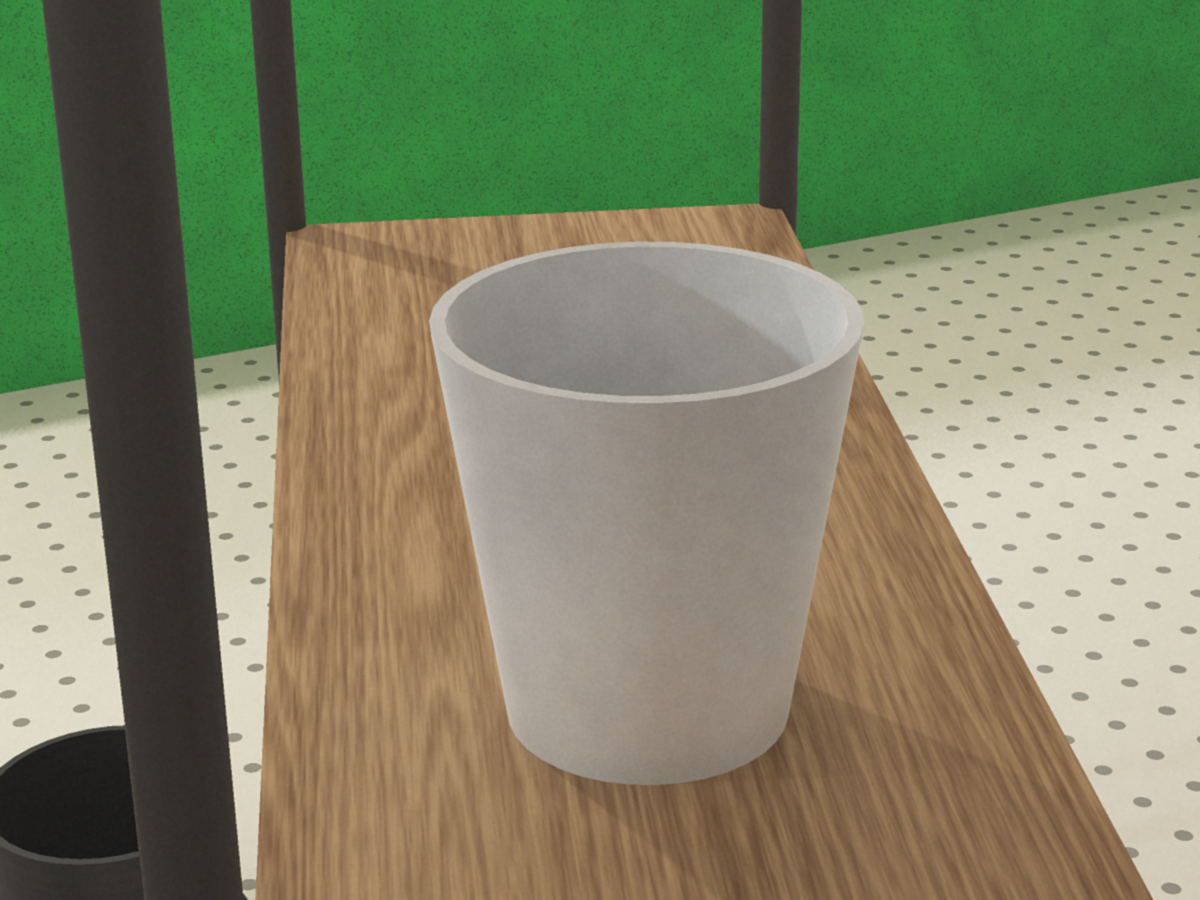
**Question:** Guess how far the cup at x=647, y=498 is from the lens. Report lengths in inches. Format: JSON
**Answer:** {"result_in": 16.4}

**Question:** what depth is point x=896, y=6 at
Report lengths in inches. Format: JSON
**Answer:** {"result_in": 59.4}

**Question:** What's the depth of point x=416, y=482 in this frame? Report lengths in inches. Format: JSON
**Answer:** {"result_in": 22.8}

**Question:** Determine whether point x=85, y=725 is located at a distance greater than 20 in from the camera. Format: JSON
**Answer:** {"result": true}

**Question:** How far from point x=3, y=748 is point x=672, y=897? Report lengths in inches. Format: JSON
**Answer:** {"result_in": 25.2}

